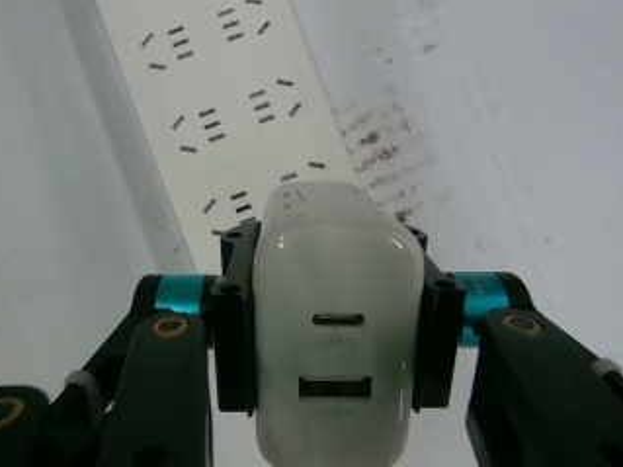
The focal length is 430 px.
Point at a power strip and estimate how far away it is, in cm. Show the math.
Location: (213, 53)
Endpoints: (149, 138), (317, 74)
Size in pixels = √((317 − 149)² + (138 − 74)²) = 180 px
Real size ≈ 8.5 cm
Distance = focal length × real size ÷ size in pixels = 430 × 8.5 ÷ 180 = 20.3 cm
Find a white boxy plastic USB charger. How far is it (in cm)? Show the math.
Location: (340, 264)
Endpoints: (256, 324), (415, 324)
Size in pixels = 415 − 256 = 159 px
Real size ≈ 2.9 cm
Distance = focal length × real size ÷ size in pixels = 430 × 2.9 ÷ 159 = 7.8 cm
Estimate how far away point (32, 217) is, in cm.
22.4
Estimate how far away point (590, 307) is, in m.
0.230
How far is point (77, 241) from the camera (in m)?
0.224
